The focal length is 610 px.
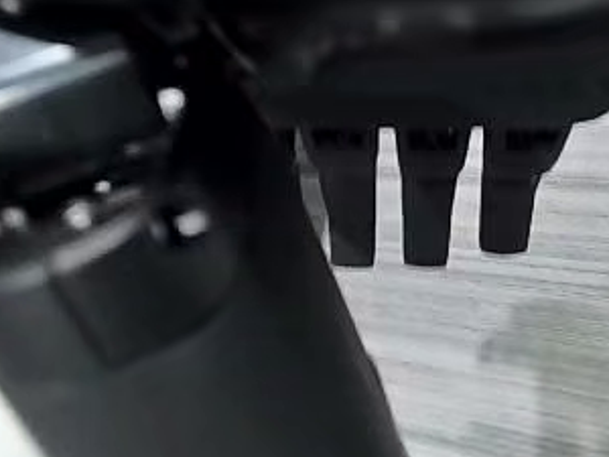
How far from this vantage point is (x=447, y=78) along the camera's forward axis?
6.4 cm

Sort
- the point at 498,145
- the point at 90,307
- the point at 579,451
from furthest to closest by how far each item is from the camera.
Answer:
the point at 579,451, the point at 498,145, the point at 90,307

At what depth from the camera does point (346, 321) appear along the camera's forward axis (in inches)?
3.32

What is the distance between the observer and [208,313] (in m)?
0.06

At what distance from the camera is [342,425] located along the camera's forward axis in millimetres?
78

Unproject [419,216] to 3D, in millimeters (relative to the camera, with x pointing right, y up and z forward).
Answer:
(34, 3, 178)

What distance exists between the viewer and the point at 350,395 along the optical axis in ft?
0.27

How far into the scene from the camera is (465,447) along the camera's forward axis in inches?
22.62

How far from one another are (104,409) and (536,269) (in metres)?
0.59

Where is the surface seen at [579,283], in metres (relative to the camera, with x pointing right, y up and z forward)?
(0.269, -0.053, 0.573)

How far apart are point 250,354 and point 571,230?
0.59 meters

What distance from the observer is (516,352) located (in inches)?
22.83

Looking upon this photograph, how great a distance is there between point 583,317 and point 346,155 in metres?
0.51

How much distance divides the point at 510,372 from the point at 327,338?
554 mm

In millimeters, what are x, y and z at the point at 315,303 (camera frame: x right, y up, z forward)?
(1, -9, 74)

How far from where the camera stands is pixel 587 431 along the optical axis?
53.6cm

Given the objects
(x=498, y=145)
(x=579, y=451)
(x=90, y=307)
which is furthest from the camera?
(x=579, y=451)

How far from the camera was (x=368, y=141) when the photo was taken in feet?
0.44

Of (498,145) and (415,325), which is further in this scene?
(415,325)

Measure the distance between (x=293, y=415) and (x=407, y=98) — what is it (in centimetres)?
3.9

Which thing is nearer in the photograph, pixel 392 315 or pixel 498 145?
pixel 498 145

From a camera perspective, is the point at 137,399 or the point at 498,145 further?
the point at 498,145

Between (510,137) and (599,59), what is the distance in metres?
0.06
